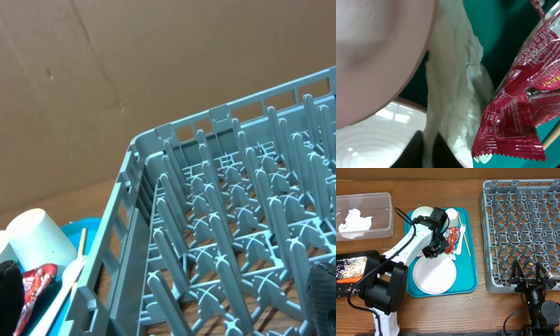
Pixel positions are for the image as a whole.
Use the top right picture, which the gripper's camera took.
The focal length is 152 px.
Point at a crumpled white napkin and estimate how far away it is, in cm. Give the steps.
Pixel: (452, 93)
Edges: (426, 83), (492, 85)
Size in the image = √((492 − 426)² + (85 − 83)²) = 66 px
Actual size ≈ 4.7 cm
Depth = focal length × actual size ÷ size in the image = 152 × 4.7 ÷ 66 = 10.8 cm
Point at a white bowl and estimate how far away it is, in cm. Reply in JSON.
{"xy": [348, 46], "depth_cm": 9.3}
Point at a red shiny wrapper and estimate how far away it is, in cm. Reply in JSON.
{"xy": [525, 107], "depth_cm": 10.9}
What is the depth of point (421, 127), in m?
0.12
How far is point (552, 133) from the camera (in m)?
0.15
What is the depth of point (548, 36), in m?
0.09
